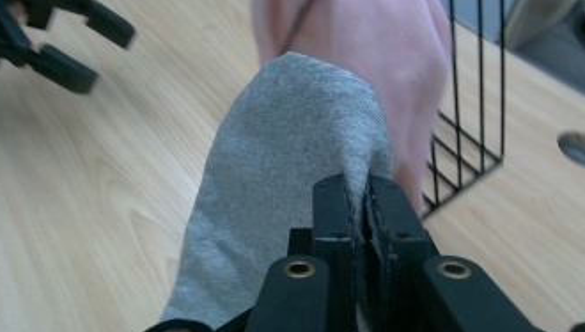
[request] Pixel x=516, y=197 — depth?
Options: 0.601 m | 0.331 m
[reply] 0.331 m
[request] Say which is nearer to the lens: pixel x=45, y=142 or pixel x=421, y=265.
Options: pixel x=45, y=142 | pixel x=421, y=265
[reply] pixel x=421, y=265
[request] is pixel x=351, y=55 more distant from the lens than pixel x=562, y=288
Options: Yes | No
[reply] No
[request] Do you think pixel x=582, y=267 or pixel x=43, y=11 is closer to the camera?
Options: pixel x=582, y=267 | pixel x=43, y=11
[reply] pixel x=582, y=267
[request] What's the spatial distance between pixel x=45, y=142 and pixel x=43, y=11?
Options: 0.113 m | 0.071 m
[reply] 0.113 m
